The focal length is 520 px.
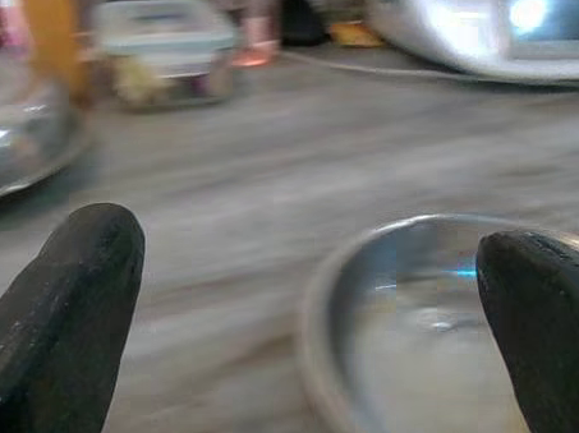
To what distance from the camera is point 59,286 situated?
0.068m

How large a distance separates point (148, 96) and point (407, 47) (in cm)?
28.3

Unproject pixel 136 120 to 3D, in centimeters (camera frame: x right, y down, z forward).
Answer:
(-11.5, -7.2, 38.5)

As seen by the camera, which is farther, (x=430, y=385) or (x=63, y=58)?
(x=63, y=58)

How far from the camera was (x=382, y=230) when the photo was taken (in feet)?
0.736

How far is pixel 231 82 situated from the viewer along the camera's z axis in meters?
0.429

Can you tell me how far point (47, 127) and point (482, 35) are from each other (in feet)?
1.223

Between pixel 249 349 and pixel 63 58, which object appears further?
pixel 63 58

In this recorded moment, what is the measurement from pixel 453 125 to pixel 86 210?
359 millimetres

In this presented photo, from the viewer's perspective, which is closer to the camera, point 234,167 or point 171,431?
point 171,431

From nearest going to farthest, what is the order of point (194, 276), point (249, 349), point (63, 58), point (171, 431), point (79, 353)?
point (79, 353) → point (171, 431) → point (249, 349) → point (194, 276) → point (63, 58)

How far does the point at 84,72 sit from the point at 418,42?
1.028 ft

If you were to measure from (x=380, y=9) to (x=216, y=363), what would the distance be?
48.1 centimetres

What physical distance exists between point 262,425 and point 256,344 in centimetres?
3.6

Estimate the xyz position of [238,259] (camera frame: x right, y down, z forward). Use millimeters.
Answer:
(-25, 21, 254)

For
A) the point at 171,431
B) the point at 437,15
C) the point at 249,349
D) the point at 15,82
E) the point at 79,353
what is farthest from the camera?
the point at 437,15

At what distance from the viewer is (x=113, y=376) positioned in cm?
8.4

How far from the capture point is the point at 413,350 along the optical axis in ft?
0.655

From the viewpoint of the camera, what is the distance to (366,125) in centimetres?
39.7

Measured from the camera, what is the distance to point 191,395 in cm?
18.9

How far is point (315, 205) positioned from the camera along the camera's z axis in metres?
0.301

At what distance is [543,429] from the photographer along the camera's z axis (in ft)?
0.264

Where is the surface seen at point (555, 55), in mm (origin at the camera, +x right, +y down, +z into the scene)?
(241, -146, 472)
